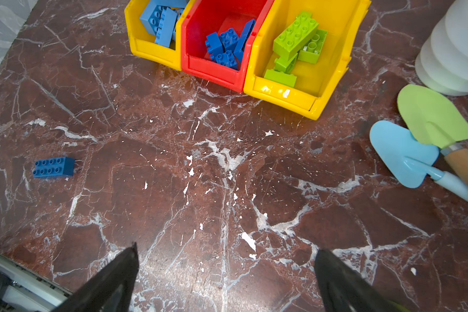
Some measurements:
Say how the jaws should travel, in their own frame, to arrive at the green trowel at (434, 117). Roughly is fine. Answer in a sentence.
It needs 30 cm to the right, 2 cm up and 18 cm forward.
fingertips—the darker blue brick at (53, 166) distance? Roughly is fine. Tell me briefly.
roughly 39 cm
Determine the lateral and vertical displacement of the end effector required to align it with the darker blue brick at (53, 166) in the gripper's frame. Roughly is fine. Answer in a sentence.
To line the gripper up with the darker blue brick at (53, 166) in its own frame, it should move 31 cm to the left and 8 cm down.
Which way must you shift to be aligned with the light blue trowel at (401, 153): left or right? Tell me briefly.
Right!
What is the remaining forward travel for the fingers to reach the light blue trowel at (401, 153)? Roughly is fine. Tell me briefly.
16 cm from the fingertips.
